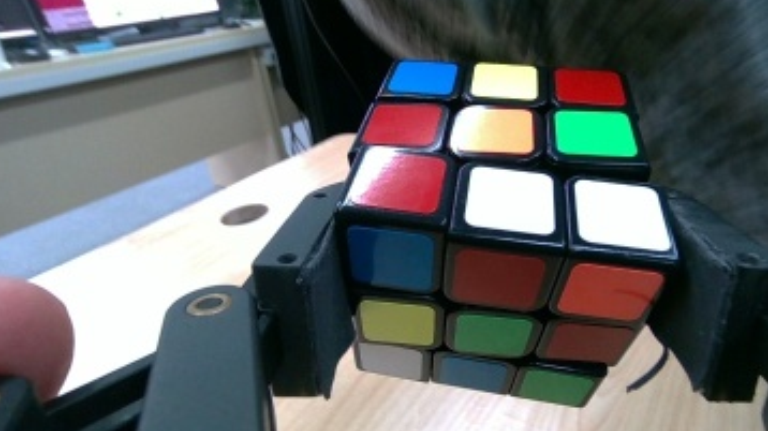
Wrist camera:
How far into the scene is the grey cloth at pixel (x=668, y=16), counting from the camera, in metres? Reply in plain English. The grey cloth at pixel (x=668, y=16) has a depth from the camera of 0.12 m.
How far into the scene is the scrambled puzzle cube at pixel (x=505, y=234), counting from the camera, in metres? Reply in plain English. The scrambled puzzle cube at pixel (x=505, y=234) has a depth from the camera of 0.08 m.
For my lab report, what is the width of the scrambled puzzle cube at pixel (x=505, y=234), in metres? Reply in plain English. The true width of the scrambled puzzle cube at pixel (x=505, y=234) is 0.06 m.
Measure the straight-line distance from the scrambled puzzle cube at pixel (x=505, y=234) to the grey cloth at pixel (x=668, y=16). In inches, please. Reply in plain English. Straight-line distance, the scrambled puzzle cube at pixel (x=505, y=234) to the grey cloth at pixel (x=668, y=16): 3 in.
